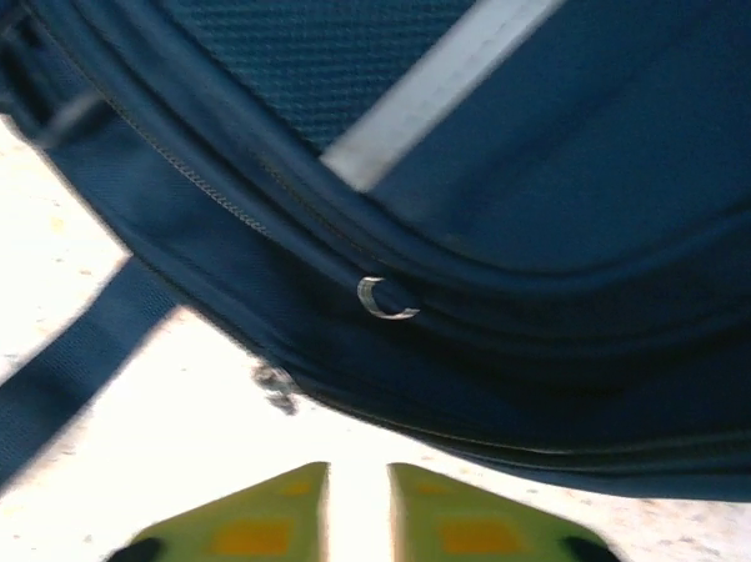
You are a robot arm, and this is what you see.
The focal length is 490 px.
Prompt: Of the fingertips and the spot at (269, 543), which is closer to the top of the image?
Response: The fingertips are nearer the top of the image than the spot at (269, 543).

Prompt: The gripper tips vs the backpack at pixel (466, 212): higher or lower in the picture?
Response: In the picture, the gripper tips appear lower than the backpack at pixel (466, 212).

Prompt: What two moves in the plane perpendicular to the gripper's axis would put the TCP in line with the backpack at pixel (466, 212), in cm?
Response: Shift 2.1 cm to the right and 4.6 cm up.

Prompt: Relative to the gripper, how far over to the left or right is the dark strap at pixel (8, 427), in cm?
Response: Approximately 11.8 cm to the left.

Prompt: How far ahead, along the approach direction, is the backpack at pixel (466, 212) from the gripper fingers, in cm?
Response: Roughly 2.6 cm.

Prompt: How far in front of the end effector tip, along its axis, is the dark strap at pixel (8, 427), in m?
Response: Close to 0.059 m.

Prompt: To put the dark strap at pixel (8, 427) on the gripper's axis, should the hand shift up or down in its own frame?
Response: You'd move down.

